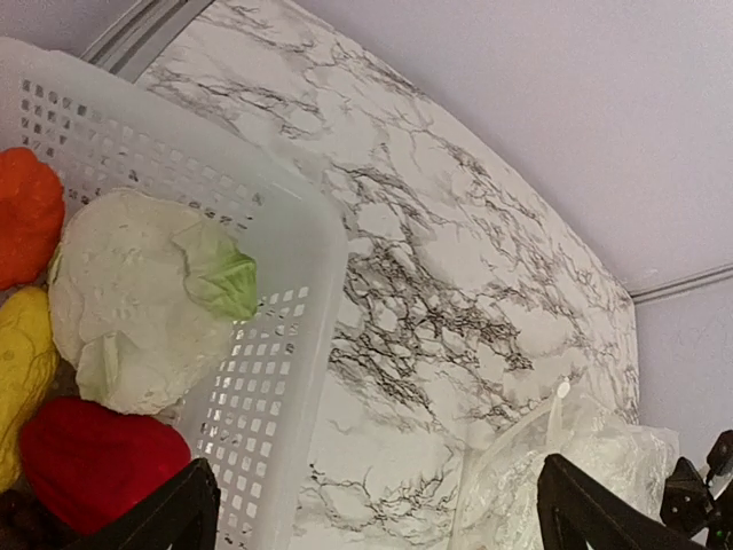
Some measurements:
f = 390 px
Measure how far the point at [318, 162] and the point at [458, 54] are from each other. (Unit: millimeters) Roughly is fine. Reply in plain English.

They're about 272 millimeters apart.

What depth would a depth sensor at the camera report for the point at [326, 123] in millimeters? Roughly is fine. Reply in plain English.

Maybe 369 millimeters.

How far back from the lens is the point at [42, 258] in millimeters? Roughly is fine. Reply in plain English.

Its depth is about 160 millimeters.

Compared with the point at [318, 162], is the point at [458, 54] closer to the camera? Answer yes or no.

no

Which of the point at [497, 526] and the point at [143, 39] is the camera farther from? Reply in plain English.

It would be the point at [497, 526].

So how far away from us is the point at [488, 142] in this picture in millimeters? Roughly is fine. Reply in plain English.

The depth is 578 millimeters.

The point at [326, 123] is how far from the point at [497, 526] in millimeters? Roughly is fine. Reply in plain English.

Looks like 483 millimeters.

